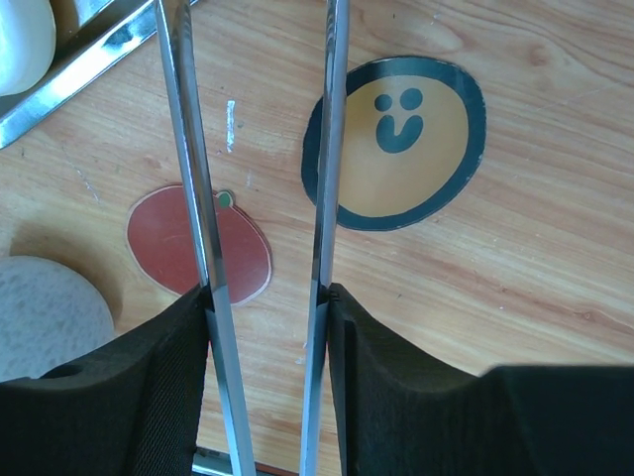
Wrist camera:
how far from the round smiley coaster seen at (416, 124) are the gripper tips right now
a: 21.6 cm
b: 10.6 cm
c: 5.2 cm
b
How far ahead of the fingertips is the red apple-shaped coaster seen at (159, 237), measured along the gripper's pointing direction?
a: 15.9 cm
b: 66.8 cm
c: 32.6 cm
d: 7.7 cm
d
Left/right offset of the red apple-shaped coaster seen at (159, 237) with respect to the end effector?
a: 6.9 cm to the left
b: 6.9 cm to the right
a
